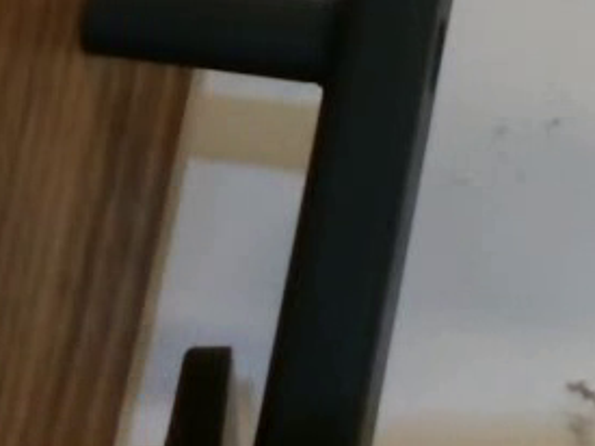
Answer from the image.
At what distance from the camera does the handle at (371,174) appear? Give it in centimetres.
The handle at (371,174) is at a depth of 18.1 cm.

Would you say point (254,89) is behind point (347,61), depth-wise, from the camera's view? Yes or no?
yes

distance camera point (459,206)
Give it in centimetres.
The estimated depth of point (459,206) from the camera is 25.3 cm.

